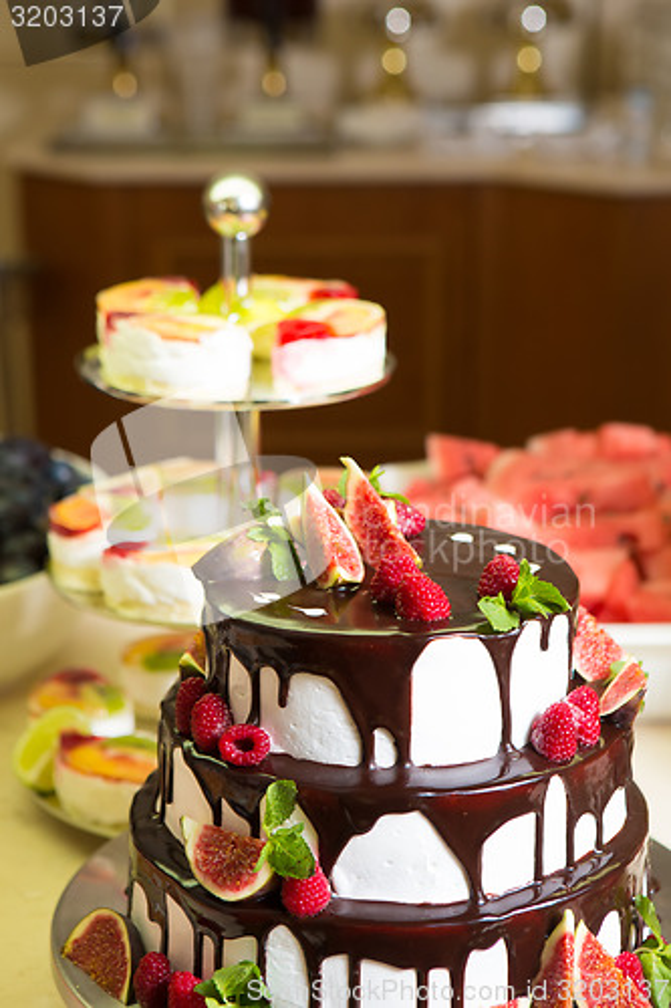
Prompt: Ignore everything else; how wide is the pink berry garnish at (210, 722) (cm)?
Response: about 1.7 centimetres

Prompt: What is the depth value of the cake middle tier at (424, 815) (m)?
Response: about 0.987 metres

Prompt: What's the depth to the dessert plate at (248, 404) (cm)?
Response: about 127.2 centimetres

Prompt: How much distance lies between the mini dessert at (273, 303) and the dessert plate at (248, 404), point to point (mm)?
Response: about 130 millimetres

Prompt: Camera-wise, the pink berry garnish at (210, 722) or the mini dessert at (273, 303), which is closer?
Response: the pink berry garnish

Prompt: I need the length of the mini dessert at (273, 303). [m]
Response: about 0.097 metres

